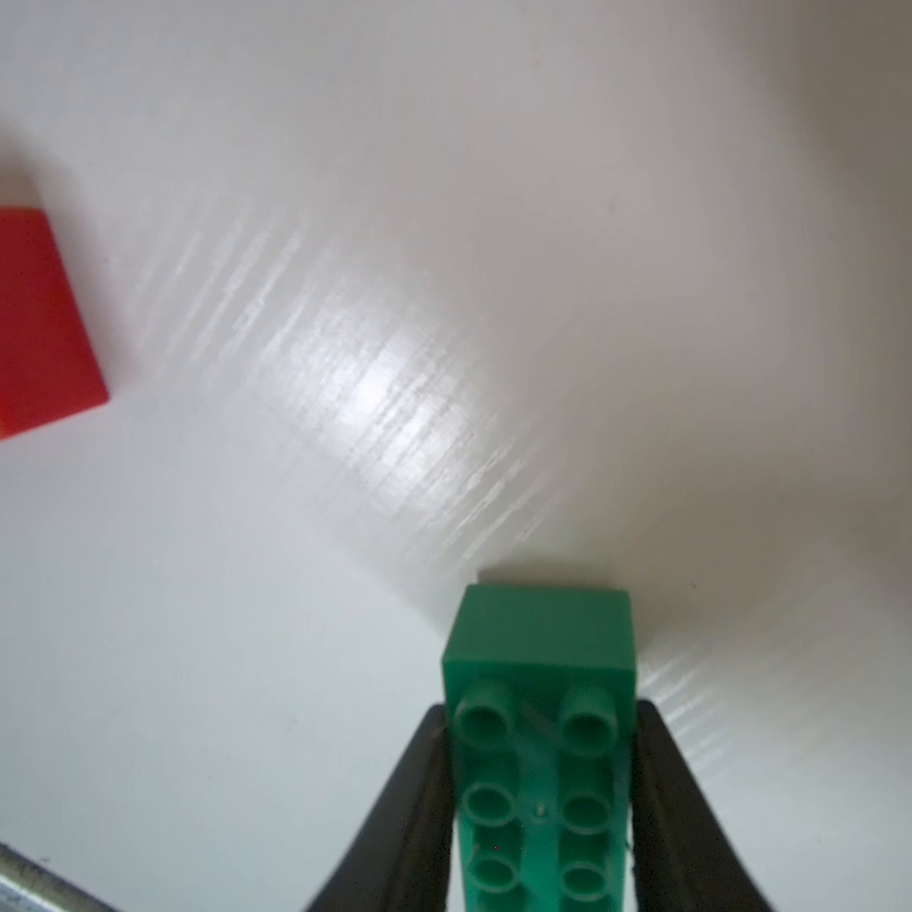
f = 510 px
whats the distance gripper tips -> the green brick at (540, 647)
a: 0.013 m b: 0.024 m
b
